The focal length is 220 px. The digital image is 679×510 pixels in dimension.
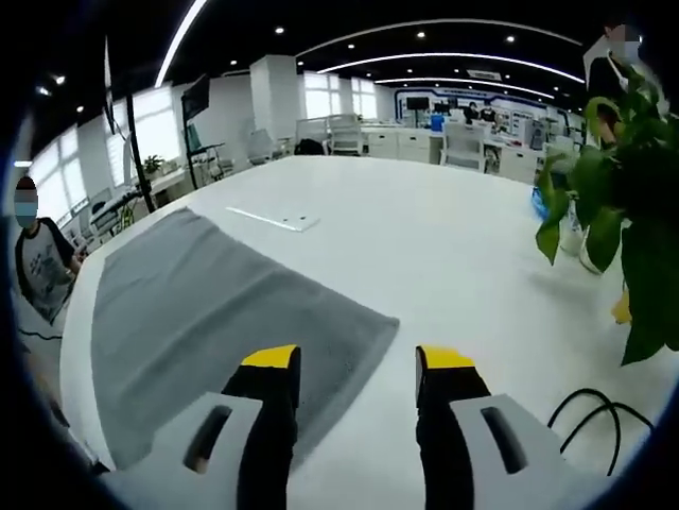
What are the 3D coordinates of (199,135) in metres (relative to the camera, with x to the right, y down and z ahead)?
(-3.054, -2.301, 3.340)

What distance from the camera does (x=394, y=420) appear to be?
4.99 inches

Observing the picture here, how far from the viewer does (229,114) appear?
11.999 ft

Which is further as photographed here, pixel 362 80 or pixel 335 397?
pixel 362 80

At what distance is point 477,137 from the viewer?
186.5 cm

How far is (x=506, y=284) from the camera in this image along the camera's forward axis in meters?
0.229

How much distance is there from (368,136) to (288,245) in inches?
102.06

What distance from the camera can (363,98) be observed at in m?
5.675

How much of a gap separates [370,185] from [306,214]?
0.216 m

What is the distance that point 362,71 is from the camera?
5087mm

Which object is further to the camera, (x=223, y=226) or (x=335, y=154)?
(x=335, y=154)

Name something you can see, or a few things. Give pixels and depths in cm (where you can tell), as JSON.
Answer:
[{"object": "grey towel", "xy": [212, 308], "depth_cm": 23.2}, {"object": "white table", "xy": [456, 244], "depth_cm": 31.1}, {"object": "leafy plant", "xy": [626, 213]}]

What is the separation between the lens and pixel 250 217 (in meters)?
0.458

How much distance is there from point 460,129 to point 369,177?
2030 millimetres

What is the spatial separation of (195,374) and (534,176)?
2621 millimetres

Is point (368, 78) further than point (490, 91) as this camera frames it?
Yes

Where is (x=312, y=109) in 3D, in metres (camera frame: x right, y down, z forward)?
(-0.984, -3.603, 4.942)

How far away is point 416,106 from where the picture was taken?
452.1cm
